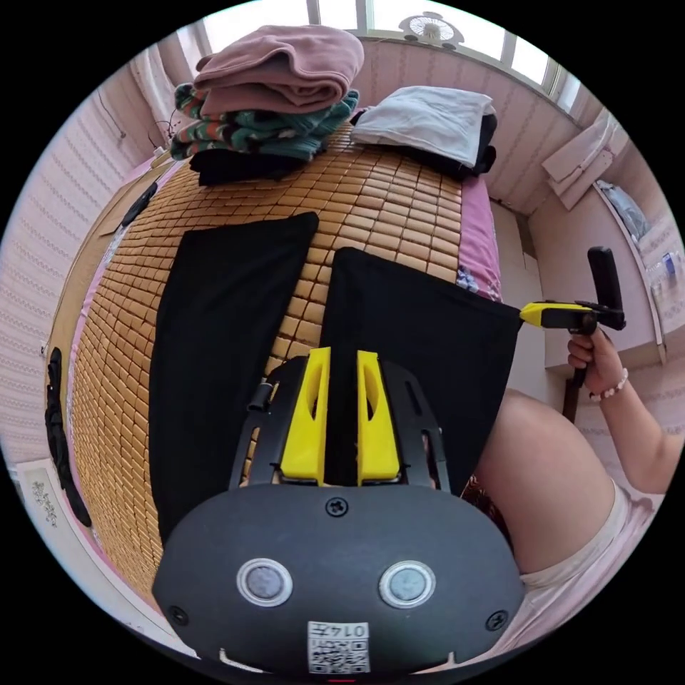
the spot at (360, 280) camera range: 237 millimeters
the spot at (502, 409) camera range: 229 millimeters
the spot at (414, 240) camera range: 263 millimeters
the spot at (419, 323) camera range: 221 millimeters
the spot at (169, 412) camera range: 208 millimeters
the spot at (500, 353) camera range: 209 millimeters
